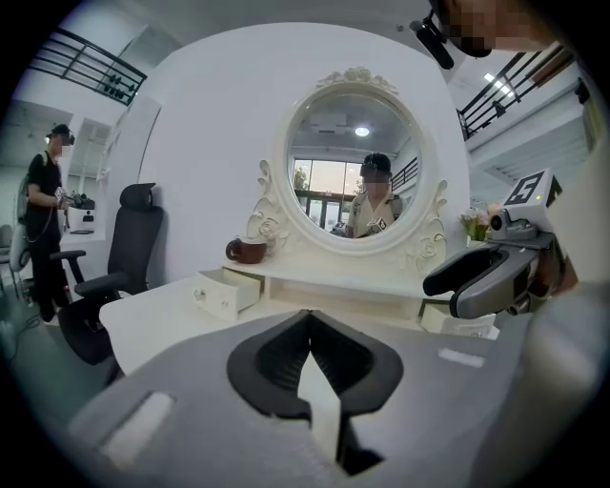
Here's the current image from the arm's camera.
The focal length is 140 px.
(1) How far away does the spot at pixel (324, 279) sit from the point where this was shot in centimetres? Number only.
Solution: 33.5
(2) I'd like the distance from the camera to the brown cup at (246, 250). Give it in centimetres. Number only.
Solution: 34.9
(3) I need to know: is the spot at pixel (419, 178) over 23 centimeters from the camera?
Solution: Yes.
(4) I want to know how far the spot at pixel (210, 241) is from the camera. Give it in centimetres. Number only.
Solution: 53.1
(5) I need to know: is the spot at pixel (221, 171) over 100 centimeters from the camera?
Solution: No.
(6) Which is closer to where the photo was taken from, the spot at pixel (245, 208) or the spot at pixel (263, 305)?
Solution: spot at pixel (263, 305)
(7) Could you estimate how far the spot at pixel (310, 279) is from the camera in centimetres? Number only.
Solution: 33.0
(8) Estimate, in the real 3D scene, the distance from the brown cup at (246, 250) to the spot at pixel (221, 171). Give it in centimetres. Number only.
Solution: 38.7
